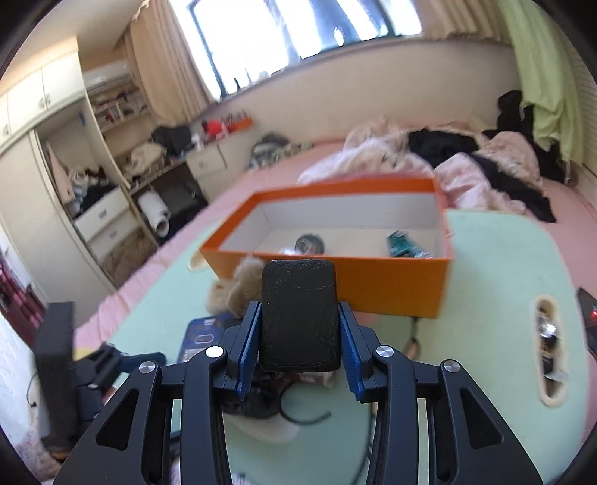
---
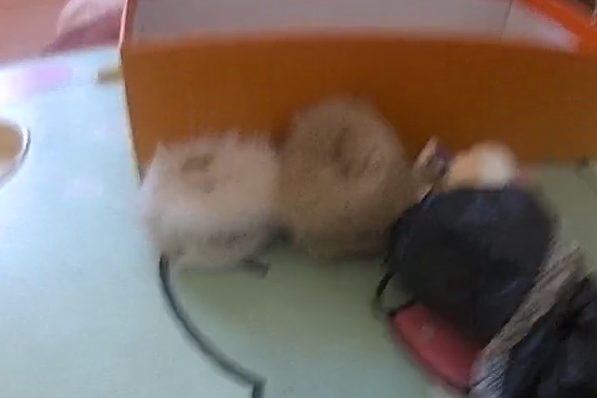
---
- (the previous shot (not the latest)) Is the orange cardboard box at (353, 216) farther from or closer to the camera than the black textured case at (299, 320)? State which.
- farther
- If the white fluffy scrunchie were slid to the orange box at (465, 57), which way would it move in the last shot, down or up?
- up
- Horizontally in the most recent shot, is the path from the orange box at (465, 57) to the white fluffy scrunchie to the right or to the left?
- left
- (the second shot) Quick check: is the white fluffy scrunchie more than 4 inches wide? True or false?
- false
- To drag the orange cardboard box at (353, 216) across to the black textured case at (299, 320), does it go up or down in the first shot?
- down
